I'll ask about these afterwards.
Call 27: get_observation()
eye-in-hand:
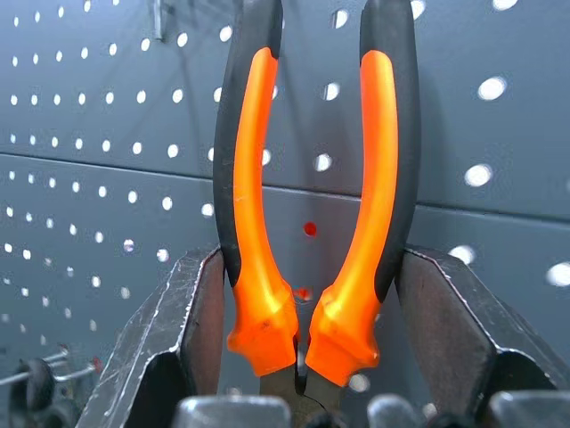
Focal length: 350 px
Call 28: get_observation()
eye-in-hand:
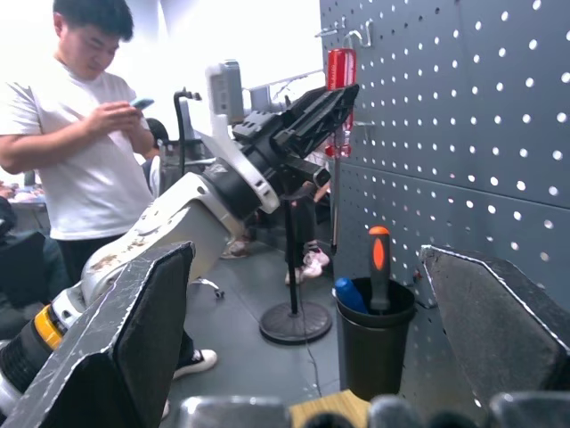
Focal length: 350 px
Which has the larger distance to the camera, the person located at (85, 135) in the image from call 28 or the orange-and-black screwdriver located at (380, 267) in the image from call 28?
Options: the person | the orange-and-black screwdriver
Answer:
the person
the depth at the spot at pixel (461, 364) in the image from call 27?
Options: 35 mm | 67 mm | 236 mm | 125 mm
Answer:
67 mm
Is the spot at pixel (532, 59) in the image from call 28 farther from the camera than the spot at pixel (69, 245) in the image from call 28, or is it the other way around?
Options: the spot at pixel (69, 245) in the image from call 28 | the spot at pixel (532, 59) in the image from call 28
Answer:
the spot at pixel (69, 245) in the image from call 28
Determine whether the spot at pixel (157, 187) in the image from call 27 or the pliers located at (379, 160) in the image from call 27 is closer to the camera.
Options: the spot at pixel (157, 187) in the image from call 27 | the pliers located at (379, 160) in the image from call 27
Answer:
the pliers located at (379, 160) in the image from call 27
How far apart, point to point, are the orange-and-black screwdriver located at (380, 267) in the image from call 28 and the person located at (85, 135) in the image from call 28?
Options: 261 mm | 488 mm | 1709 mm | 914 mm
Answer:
914 mm
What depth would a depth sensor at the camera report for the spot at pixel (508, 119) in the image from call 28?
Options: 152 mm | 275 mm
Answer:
275 mm
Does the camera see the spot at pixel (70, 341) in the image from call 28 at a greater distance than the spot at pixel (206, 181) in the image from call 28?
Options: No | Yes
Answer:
No
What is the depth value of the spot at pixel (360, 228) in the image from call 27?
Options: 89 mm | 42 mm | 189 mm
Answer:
89 mm
